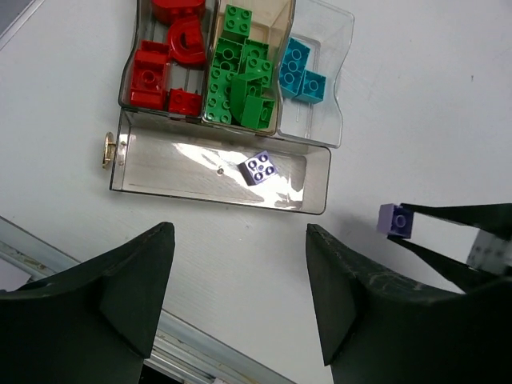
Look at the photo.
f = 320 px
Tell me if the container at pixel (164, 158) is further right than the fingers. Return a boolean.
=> false
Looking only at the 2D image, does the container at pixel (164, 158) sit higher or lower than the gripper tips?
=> higher
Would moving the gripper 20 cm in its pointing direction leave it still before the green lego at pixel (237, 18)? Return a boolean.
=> true
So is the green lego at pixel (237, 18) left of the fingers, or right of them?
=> left
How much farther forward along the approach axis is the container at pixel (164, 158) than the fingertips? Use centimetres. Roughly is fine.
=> 18
